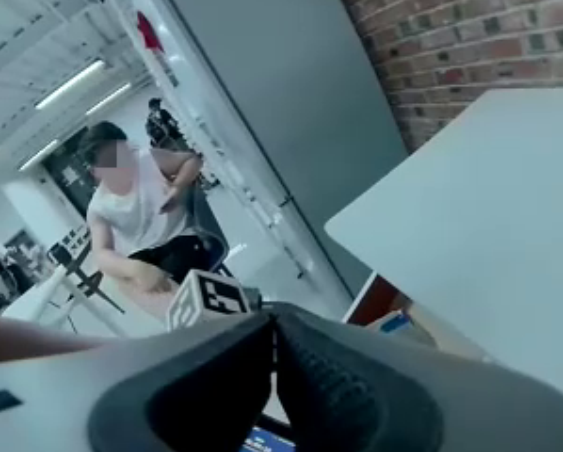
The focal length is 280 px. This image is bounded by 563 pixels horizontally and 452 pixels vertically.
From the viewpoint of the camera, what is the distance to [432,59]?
0.708 meters

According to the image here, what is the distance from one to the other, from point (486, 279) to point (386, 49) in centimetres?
85.9

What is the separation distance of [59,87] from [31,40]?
127.1cm

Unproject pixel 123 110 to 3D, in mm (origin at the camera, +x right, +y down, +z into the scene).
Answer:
(-2445, -1718, 3790)

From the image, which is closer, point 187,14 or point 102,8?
point 187,14

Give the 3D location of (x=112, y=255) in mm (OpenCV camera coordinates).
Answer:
(-701, 136, 1091)

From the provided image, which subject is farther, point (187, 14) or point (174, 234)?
point (174, 234)

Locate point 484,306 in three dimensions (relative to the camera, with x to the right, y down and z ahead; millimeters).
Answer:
(228, 97, 282)

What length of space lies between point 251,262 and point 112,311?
1642 mm

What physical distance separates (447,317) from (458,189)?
0.801 feet

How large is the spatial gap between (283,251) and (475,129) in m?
1.234

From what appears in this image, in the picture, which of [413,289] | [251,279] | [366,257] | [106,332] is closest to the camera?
[413,289]

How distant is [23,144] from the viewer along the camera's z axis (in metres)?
3.393

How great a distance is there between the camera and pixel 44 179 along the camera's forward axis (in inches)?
152.34

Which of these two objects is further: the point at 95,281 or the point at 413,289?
the point at 95,281

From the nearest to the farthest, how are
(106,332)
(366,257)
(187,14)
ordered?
(366,257)
(187,14)
(106,332)

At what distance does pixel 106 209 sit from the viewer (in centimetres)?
113.2

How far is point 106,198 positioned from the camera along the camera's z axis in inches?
44.97

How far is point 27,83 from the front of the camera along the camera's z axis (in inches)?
113.14

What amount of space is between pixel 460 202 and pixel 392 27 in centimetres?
68.0

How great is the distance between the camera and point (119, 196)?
1152 millimetres

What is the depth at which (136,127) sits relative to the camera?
3943 mm

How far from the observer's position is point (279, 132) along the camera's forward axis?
82.4 cm
